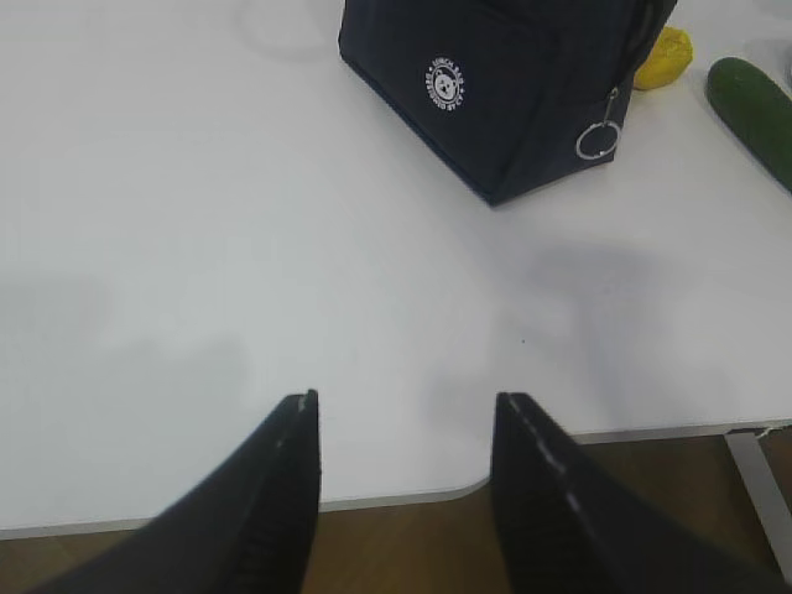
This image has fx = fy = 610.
### What is the vertical displacement of the bag @ (507, 87) from the gripper axis in the tool frame? Answer in inches.
up: 1.9

### How far should the hand move laterally to line up with the bag @ (507, 87)? Answer in inches.
right: 2.4

### Estimate how far from the lens the bag @ (507, 87) is. Answer in inches. Leave out the unit.
14.1

